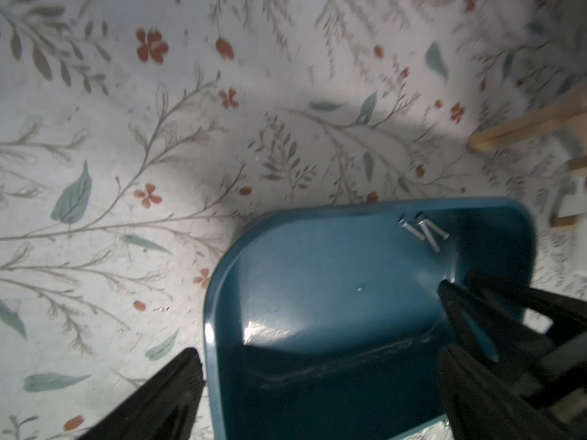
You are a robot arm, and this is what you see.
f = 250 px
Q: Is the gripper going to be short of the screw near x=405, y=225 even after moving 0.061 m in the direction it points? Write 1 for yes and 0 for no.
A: 1
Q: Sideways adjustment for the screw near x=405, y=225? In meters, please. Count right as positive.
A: 0.081
